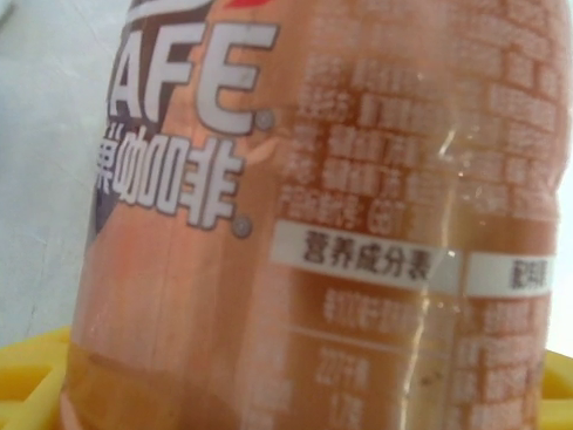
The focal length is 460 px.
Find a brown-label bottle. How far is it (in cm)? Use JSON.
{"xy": [334, 147], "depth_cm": 4.7}
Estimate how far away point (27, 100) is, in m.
0.163
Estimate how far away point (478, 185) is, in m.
0.048
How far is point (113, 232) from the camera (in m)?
0.057
